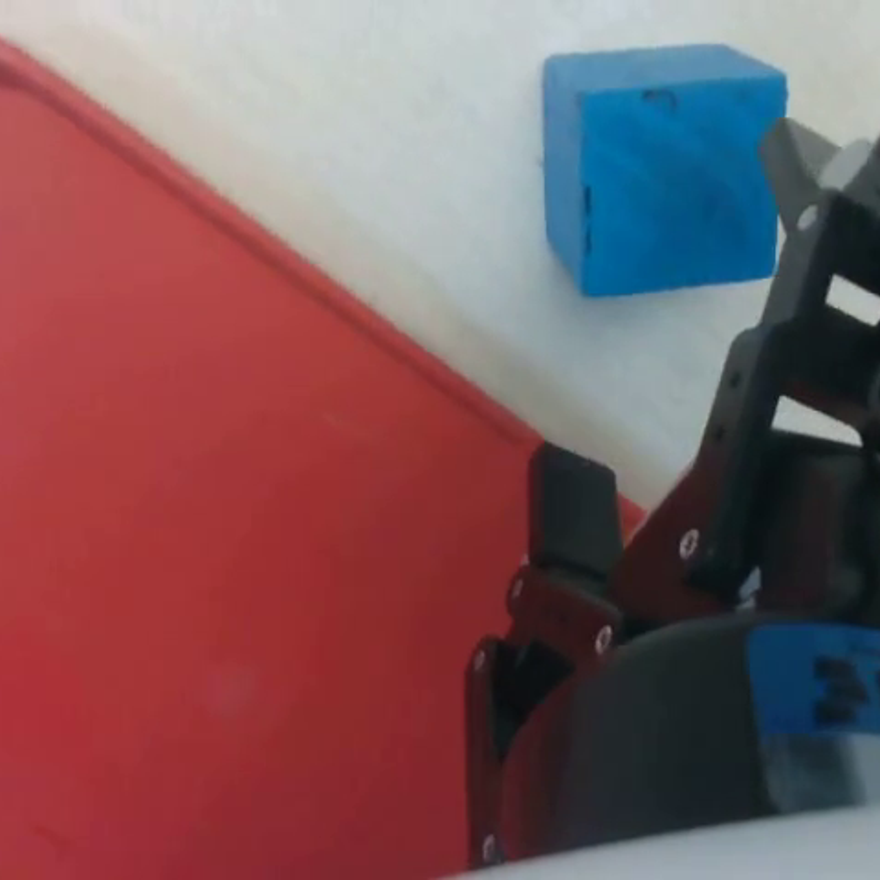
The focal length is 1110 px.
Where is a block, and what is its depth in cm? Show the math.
Position in the image: (659, 202)
Edges: (659, 48), (675, 287)
Size in the image = √((675 − 659)² + (287 − 48)²) = 240 px
Physical size ≈ 6.1 cm
Depth = focal length × physical size ÷ size in the image = 1110 × 6.1 ÷ 240 = 28.2 cm
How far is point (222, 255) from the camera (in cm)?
29.7
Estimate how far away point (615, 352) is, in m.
0.330
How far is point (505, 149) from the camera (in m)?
0.296
